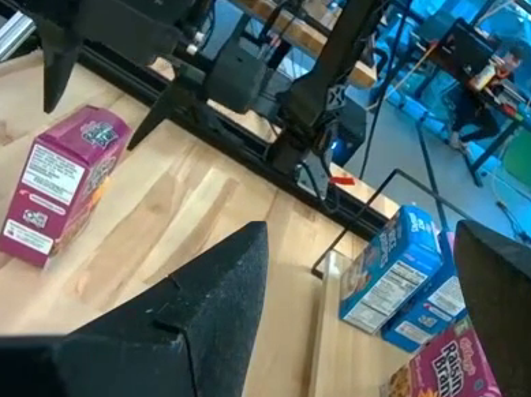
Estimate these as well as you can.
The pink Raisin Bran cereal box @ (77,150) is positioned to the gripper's left.
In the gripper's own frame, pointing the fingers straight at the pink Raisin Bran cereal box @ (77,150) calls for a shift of 7.6 inches to the left and 1.8 inches down.
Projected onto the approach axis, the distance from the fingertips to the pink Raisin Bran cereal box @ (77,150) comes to 8.2 inches.
